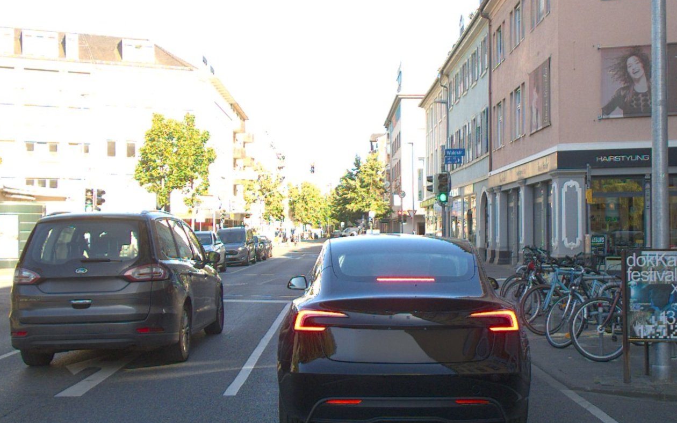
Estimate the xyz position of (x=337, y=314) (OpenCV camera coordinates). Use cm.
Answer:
(0, 66, 584)

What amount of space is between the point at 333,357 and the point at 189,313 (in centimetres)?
510

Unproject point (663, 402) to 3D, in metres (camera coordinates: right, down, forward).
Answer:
(2.88, 1.61, 7.54)

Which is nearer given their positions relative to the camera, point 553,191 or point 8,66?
point 553,191

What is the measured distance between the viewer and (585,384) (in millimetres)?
8418

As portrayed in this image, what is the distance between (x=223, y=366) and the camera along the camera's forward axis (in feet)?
31.8

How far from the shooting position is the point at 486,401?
563 cm

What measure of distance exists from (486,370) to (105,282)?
185 inches

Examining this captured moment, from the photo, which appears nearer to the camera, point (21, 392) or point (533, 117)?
point (21, 392)

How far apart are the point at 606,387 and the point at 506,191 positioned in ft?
96.2

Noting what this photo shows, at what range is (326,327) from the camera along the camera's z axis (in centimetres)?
571

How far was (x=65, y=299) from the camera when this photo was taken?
906 cm

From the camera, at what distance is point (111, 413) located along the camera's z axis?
289 inches

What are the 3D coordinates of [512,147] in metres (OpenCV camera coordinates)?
(7.02, -2.46, 34.69)

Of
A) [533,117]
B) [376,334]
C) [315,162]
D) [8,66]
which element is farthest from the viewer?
[8,66]

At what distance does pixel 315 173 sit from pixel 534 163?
117ft

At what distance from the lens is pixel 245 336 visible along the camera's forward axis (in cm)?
1243

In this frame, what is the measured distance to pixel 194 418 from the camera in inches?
273

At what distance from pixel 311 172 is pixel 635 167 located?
39.9 meters

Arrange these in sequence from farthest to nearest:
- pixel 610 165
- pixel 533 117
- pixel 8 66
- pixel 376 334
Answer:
pixel 8 66
pixel 533 117
pixel 610 165
pixel 376 334

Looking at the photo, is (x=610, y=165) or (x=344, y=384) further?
(x=610, y=165)

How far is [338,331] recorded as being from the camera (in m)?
5.76

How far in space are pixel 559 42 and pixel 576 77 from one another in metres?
1.19
